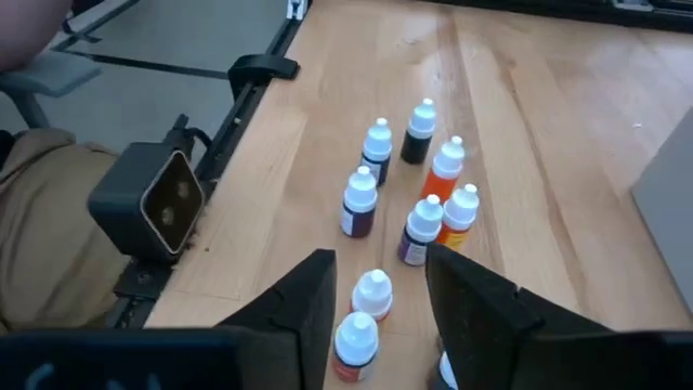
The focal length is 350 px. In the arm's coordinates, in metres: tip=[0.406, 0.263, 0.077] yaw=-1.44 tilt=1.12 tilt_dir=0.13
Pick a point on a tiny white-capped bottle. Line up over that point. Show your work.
Tiny white-capped bottle: pixel (357, 329)
Spot straight below the gripper: (373, 312)
Gap right in the picture ≈ -0.006 m
Gap up in the picture ≈ -0.007 m
Picture right, in the arm's axes = (cos(yaw), sin(yaw)) = (cos(-1.44), sin(-1.44)) = (0.130, -0.991)
Picture up, in the arm's axes = (-sin(yaw), cos(yaw)) = (0.991, 0.130)
Move = gap right × picture right + gap up × picture up = -0.006 × (0.130, -0.991) + (-0.007) × (0.991, 0.130) = (-0.008, 0.005) m
New position = tip + move = (0.406, 0.263) + (-0.008, 0.005) = (0.398, 0.268) m
Distance to move = √((-0.008)² + 0.005²) = 0.009 m
Lined up before moving (within 0.02 m)? 0.009 < 0.02, so yes
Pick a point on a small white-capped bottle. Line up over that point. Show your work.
Small white-capped bottle: pixel (371, 294)
Spot straight below the gripper: (373, 312)
Gap right in the picture ≈ 0.000 m
Gap up in the picture ≈ 0.008 m
Picture right, in the arm's axes = (cos(yaw), sin(yaw)) = (cos(-1.44), sin(-1.44)) = (0.130, -0.991)
Picture up, in the arm's axes = (-sin(yaw), cos(yaw)) = (0.991, 0.130)
Move = gap right × picture right + gap up × picture up = 0.000 × (0.130, -0.991) + 0.008 × (0.991, 0.130) = (0.008, 0.001) m
New position = tip + move = (0.406, 0.263) + (0.008, 0.001) = (0.414, 0.264) m
Distance to move = √(0.008² + 0.001²) = 0.008 m
Lined up before moving (within 0.02 m)? 0.008 < 0.02, so yes
